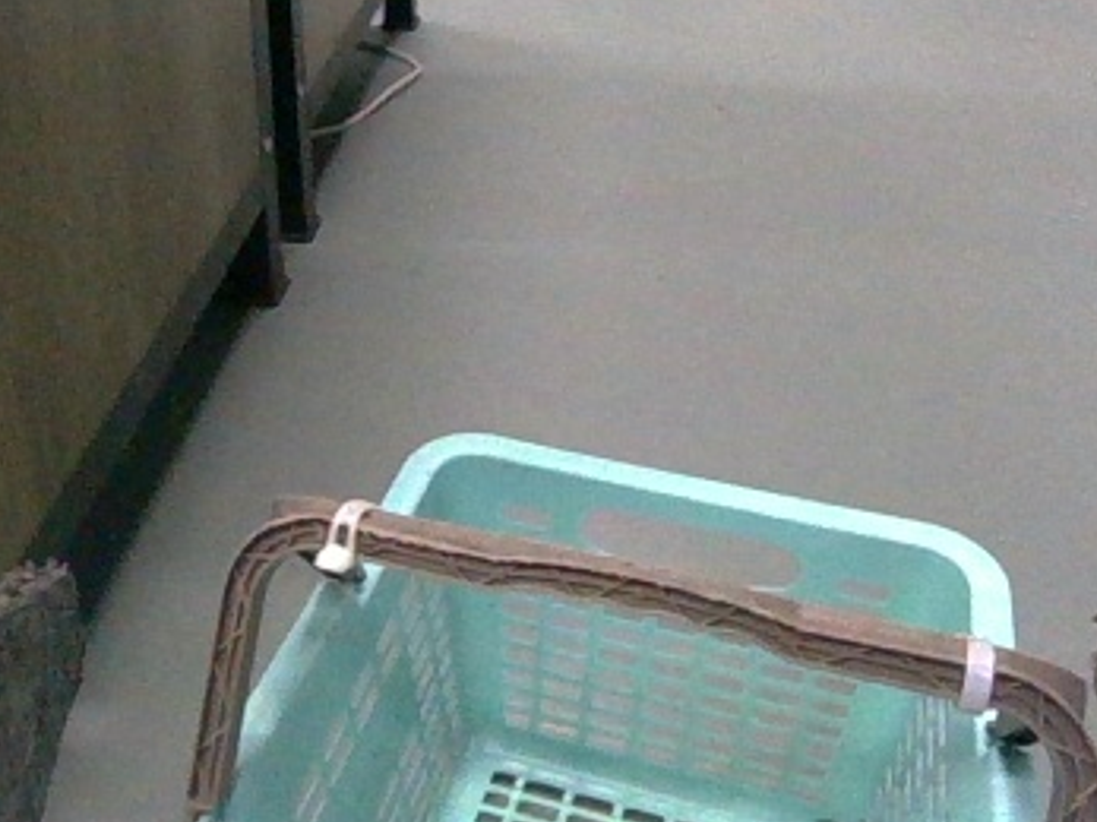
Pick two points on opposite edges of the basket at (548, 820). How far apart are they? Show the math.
Actual size ≈ 28.1 cm
Opposite edges: (197, 755), (1092, 755)
Size in the image = 1092 - 197 = 895 px
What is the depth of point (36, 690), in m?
0.089
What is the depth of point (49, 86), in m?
0.685
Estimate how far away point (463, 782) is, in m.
0.678
